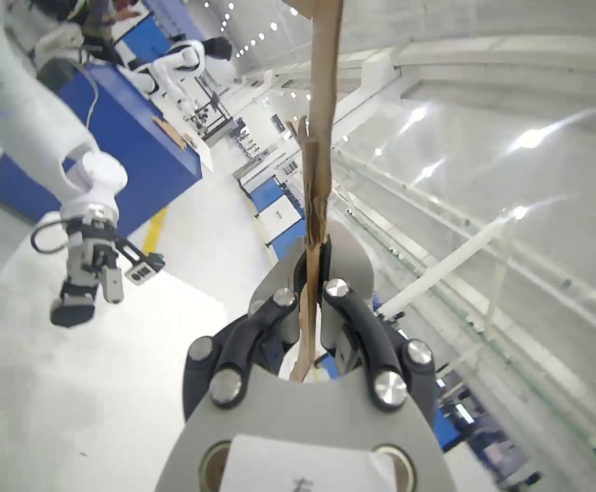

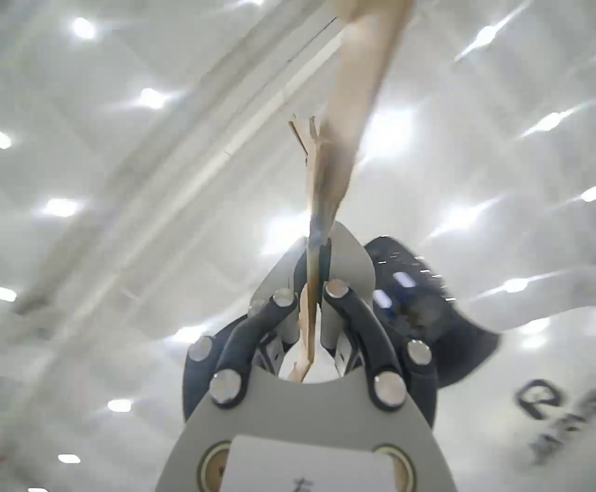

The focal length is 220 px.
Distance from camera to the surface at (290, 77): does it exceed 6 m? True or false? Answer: False.
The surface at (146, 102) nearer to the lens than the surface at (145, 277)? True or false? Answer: True.
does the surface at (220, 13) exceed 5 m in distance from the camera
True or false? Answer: False.
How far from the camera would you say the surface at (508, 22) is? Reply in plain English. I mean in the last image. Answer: About 2.97 m from the camera.
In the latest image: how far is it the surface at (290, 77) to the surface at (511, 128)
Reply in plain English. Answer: Roughly 3.42 m in a straight line.
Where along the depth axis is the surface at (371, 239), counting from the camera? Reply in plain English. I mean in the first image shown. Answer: About 6.07 m.
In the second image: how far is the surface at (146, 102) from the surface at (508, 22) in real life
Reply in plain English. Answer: About 5.57 m, straight-line.
